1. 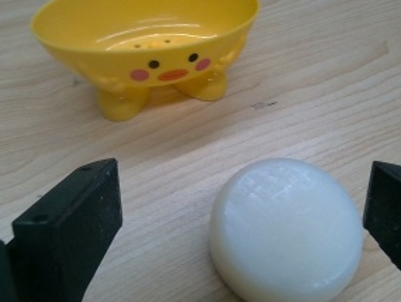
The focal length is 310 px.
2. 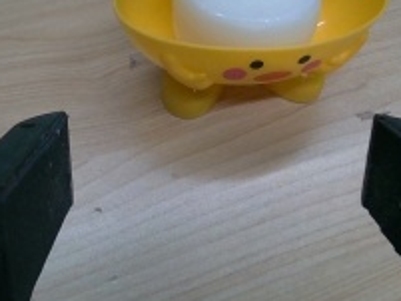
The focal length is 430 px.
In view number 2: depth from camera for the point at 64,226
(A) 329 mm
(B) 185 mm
B
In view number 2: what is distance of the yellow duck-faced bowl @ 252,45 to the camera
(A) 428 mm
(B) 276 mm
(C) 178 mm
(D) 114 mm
C
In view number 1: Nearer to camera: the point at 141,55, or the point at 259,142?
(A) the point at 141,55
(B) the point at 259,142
A
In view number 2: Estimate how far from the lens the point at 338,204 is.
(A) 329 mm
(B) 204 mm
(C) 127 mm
B
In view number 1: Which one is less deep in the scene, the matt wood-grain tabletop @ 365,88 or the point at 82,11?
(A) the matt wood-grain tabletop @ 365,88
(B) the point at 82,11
B
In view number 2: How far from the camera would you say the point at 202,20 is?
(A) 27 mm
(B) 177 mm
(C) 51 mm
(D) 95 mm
B
